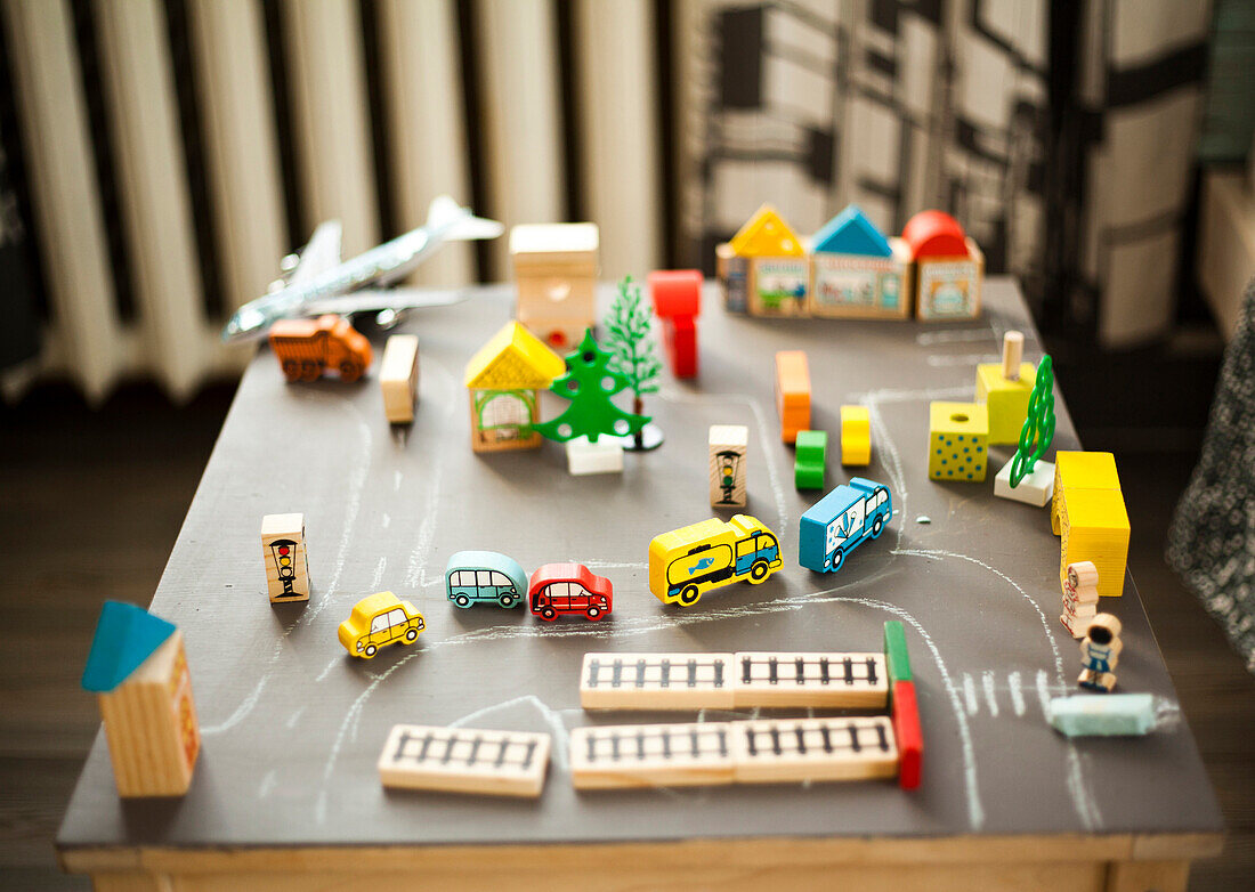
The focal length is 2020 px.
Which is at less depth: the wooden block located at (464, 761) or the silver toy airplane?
The wooden block is nearer the lens.
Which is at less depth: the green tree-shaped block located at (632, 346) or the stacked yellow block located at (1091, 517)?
The stacked yellow block is nearer the lens.
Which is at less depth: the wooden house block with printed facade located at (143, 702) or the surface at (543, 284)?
The wooden house block with printed facade located at (143, 702) is nearer the lens.
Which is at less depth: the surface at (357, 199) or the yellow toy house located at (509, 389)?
The yellow toy house located at (509, 389) is nearer the lens.
